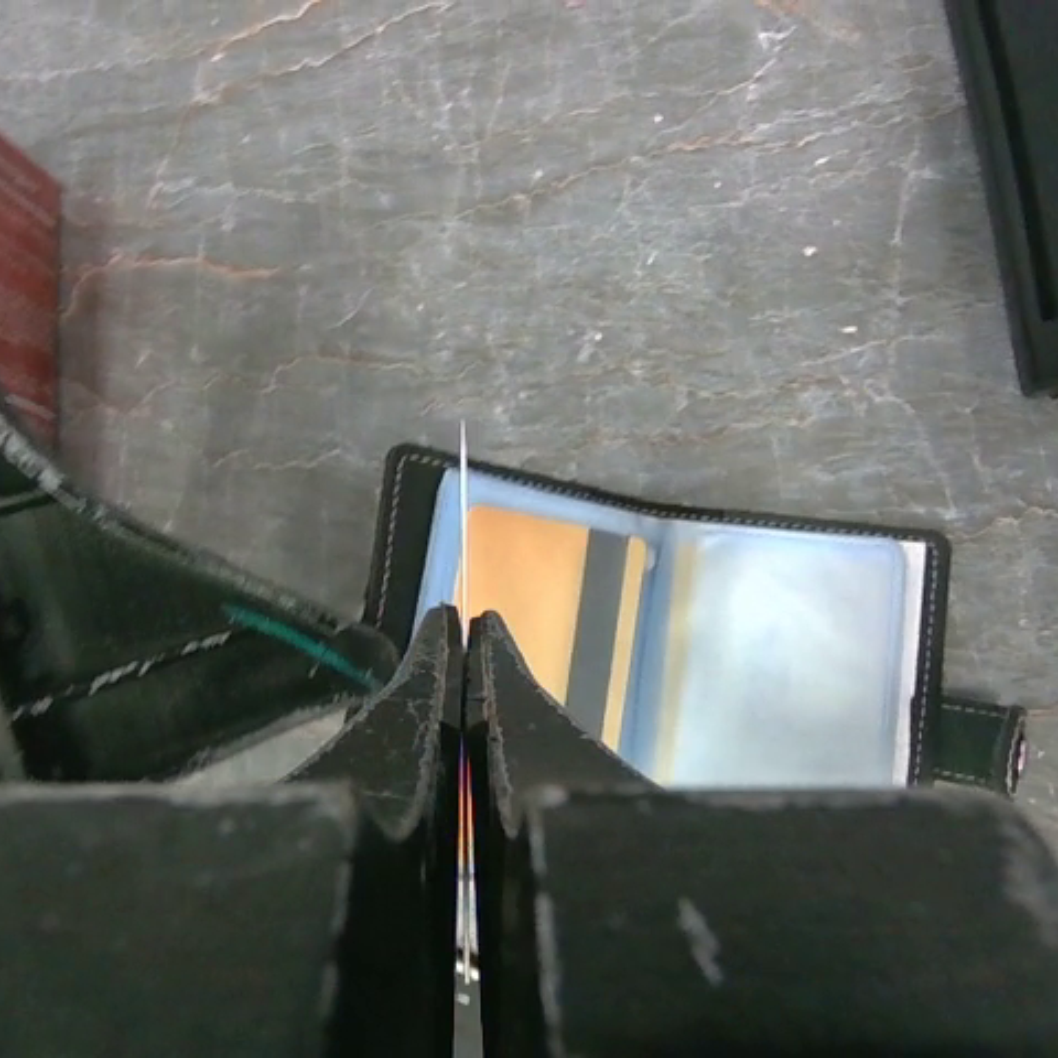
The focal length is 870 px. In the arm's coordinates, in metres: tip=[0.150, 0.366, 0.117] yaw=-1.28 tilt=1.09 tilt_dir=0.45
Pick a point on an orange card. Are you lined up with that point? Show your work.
Orange card: at (536, 607)
Where the gripper would land if lowered straight down: (563, 652)
Offset right in the image ≈ -0.008 m
Offset up in the image ≈ 0.013 m
Image right, in the arm's axes = (cos(yaw), sin(yaw)) = (cos(-1.28), sin(-1.28)) = (0.287, -0.958)
Image up, in the arm's axes = (-sin(yaw), cos(yaw)) = (0.958, 0.287)
Move = offset right · image right + offset up · image up = -0.008 · (0.287, -0.958) + 0.013 · (0.958, 0.287) = (0.010, 0.011) m
Target = tip + move = (0.150, 0.366) + (0.010, 0.011) = (0.160, 0.377) m
Length of the move = √(0.010² + 0.011²) = 0.015 m
Lined up (within 0.02 m)? 0.015 < 0.02, so yes
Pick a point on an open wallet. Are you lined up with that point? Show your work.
Open wallet: at (768, 651)
Where the gripper would land if lowered straight down: (563, 652)
Offset right in the image ≈ 0.053 m
Offset up in the image ≈ 0.000 m
Image right, in the arm's axes = (cos(yaw), sin(yaw)) = (cos(-1.28), sin(-1.28)) = (0.287, -0.958)
Image up, in the arm's axes = (-sin(yaw), cos(yaw)) = (0.958, 0.287)
Move = offset right · image right + offset up · image up = 0.053 · (0.287, -0.958) + 0.000 · (0.958, 0.287) = (0.015, -0.051) m
Target = tip + move = (0.150, 0.366) + (0.015, -0.051) = (0.165, 0.315) m
Length of the move = √(0.015² + (-0.051)²) = 0.053 m
Lined up (within 0.02 m)? 0.053 ≥ 0.02, so no
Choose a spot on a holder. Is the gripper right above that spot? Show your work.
Holder: at (1043, 221)
Where the gripper would land if lowered straight down: (563, 652)
Offset right in the image ≈ 0.119 m
Offset up in the image ≈ 0.095 m
Image right, in the arm's axes = (cos(yaw), sin(yaw)) = (cos(-1.28), sin(-1.28)) = (0.287, -0.958)
Image up, in the arm's axes = (-sin(yaw), cos(yaw)) = (0.958, 0.287)
Move = offset right · image right + offset up · image up = 0.119 · (0.287, -0.958) + 0.095 · (0.958, 0.287) = (0.125, -0.087) m
Target = tip + move = (0.150, 0.366) + (0.125, -0.087) = (0.275, 0.279) m
Length of the move = √(0.125² + (-0.087)²) = 0.152 m
Lined up (within 0.02 m)? 0.152 ≥ 0.02, so no
